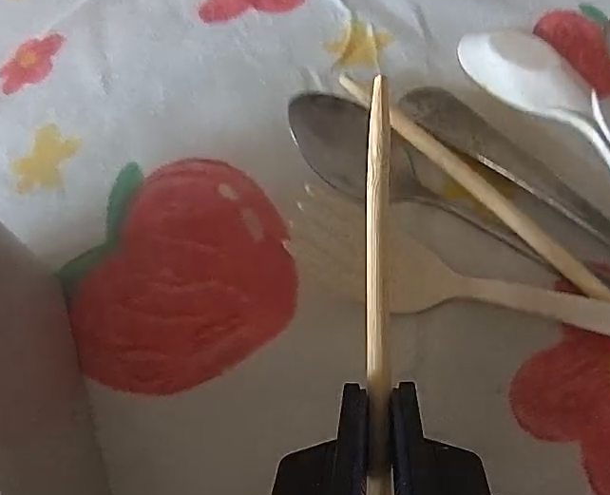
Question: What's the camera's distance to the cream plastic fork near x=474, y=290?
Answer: roughly 15.7 centimeters

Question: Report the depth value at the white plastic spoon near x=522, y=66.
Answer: roughly 17.3 centimeters

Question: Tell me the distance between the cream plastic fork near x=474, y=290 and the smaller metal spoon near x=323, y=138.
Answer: roughly 6.3 centimeters

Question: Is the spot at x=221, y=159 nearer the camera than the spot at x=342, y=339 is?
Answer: no

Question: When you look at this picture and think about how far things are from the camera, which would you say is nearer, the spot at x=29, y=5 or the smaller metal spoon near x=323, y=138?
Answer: the smaller metal spoon near x=323, y=138

